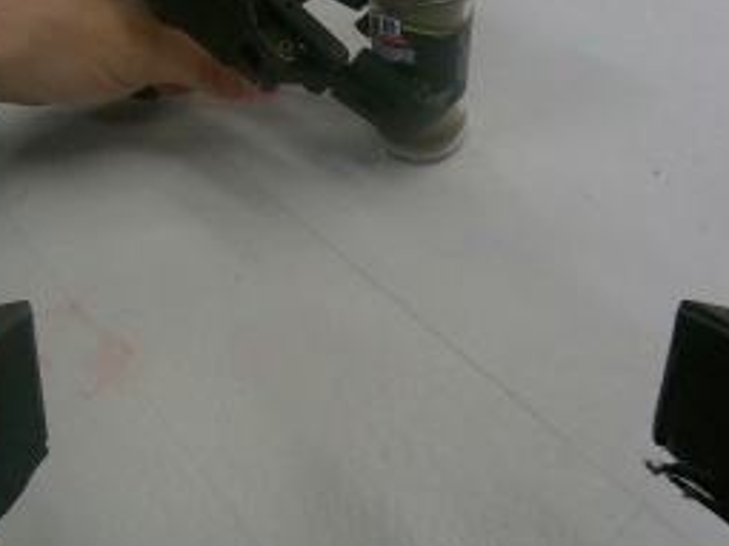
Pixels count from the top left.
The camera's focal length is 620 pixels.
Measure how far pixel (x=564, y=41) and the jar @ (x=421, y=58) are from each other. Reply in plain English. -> Straight-line distance, pixel (x=564, y=41) to the jar @ (x=421, y=58): 12.0 centimeters.
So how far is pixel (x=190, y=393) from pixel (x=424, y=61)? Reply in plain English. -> The distance from pixel (x=190, y=393) to pixel (x=424, y=61) is 14.5 centimeters.
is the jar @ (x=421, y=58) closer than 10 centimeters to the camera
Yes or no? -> no
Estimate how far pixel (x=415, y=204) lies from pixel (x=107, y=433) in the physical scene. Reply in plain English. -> Between pixel (x=107, y=433) and pixel (x=415, y=204), the distance is 14.8 centimeters.
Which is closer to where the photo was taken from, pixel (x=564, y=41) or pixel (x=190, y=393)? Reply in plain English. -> Between pixel (x=564, y=41) and pixel (x=190, y=393), the one closer to the camera is pixel (x=190, y=393).
